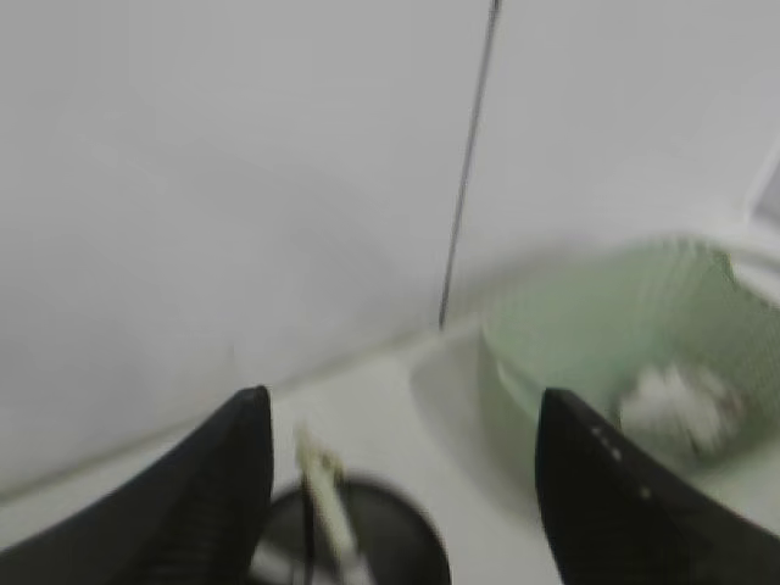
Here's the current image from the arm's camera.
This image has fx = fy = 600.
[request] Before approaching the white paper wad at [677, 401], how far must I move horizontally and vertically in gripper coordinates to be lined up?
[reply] Right 17.8 cm, then down 13.9 cm
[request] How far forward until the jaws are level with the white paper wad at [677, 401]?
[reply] 22.9 cm
